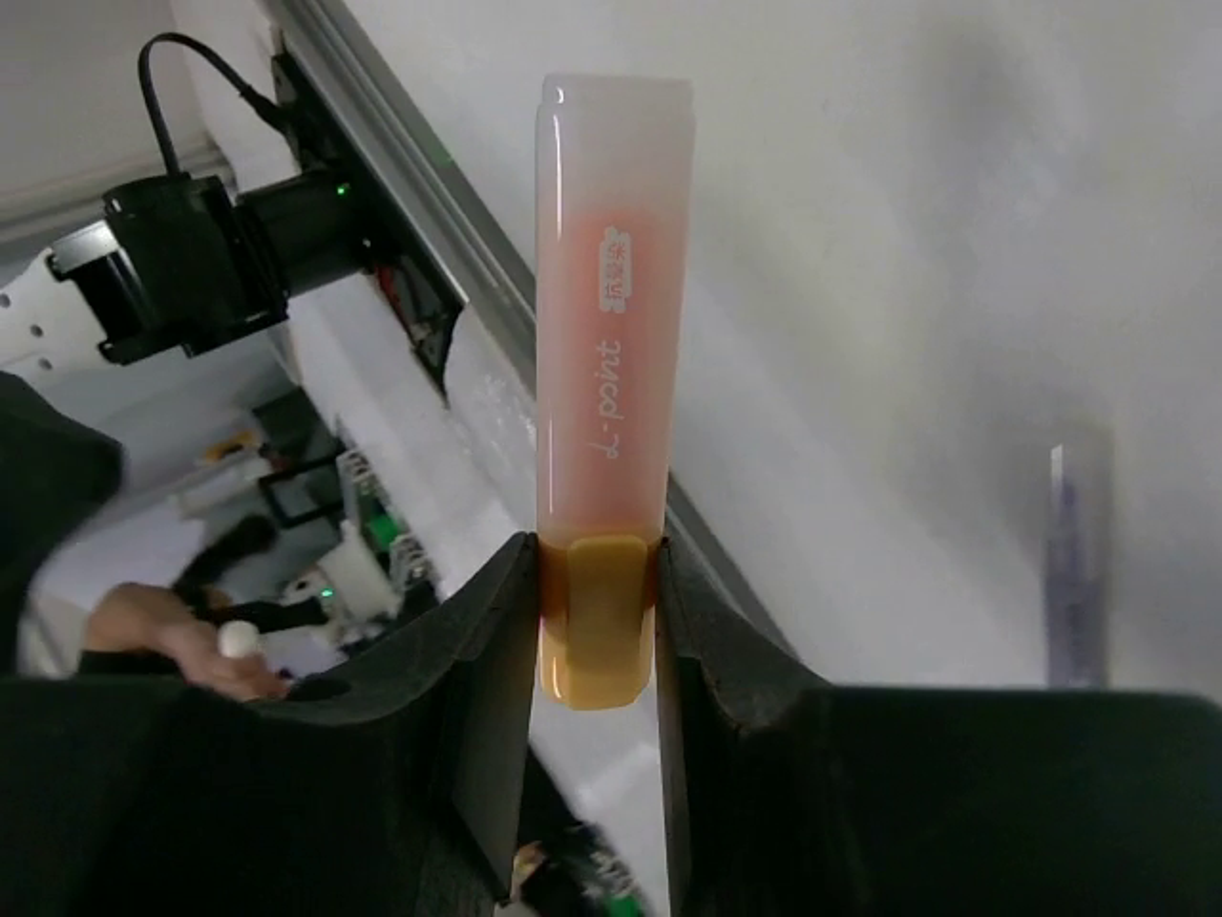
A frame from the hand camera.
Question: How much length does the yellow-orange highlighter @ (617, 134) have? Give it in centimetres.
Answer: 11.2 cm

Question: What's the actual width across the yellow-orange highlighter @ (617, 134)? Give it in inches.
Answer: 0.9 in

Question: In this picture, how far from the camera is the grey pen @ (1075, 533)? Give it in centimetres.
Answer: 17.2 cm

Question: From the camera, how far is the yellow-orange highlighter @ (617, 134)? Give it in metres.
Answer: 0.106 m

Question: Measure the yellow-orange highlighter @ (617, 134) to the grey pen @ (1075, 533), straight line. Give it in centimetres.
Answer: 13.9 cm

